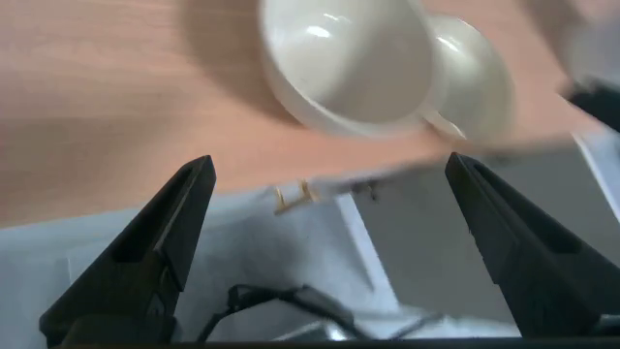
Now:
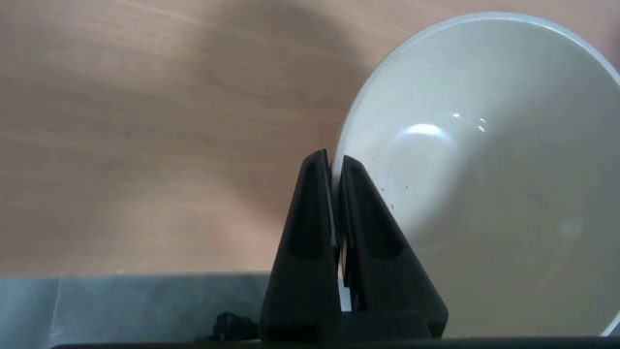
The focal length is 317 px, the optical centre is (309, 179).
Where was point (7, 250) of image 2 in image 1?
[54, 193]
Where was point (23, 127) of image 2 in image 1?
[39, 106]
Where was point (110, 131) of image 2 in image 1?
[105, 99]
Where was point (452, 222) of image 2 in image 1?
[383, 121]
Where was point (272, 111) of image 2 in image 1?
[227, 67]
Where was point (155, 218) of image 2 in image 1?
[156, 157]
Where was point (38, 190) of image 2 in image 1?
[63, 149]
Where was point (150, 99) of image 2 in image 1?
[129, 71]
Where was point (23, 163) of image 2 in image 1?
[47, 132]
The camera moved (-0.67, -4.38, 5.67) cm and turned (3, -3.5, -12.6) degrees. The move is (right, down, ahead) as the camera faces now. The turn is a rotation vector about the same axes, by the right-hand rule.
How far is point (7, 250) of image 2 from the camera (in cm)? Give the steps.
Same point in image 1: (54, 193)
Lens distortion: small
With the camera's turn undone = (54, 193) rotated by (-3, 3.5, 12.6) degrees = (86, 157)
Shift in y = 157 − 250 = -93 px
Pixels from centre = 157 − 179 = -22 px
Depth = (focal length × move down − pixels from centre × move ahead) ÷ shift = (317 × (-4.38) − (-22) × 5.67) ÷ (-93) = (-1388.46 − (-124.74)) ÷ (-93) = -1263.72 ÷ (-93) = 13.6 cm
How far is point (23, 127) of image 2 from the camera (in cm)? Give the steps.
Same point in image 1: (39, 106)
Lens distortion: small
With the camera's turn undone = (39, 106) rotated by (-3, 3.5, 12.6) degrees = (93, 75)
Shift in x = 93 − 23 = 70 px
Pixels from centre = 93 − 309 = -216 px
Depth = (focal length × move right − pixels from centre × move ahead) ÷ shift = (317 × (-0.67) − (-216) × 5.67) ÷ 70 = (-212.39 − (-1224.72)) ÷ 70 = 1012.33 ÷ 70 = 14.5 cm
